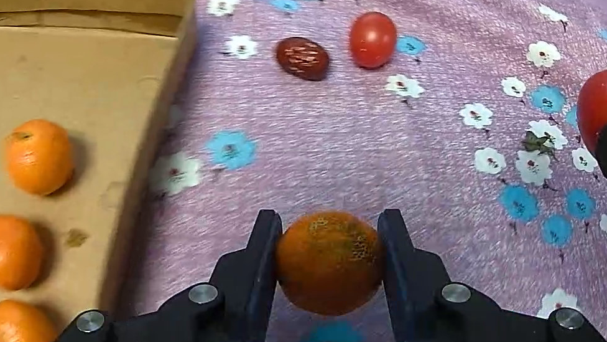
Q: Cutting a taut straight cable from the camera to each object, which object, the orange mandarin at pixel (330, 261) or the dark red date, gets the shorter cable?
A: The orange mandarin.
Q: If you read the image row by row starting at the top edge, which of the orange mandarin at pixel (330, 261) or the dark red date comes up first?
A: The dark red date.
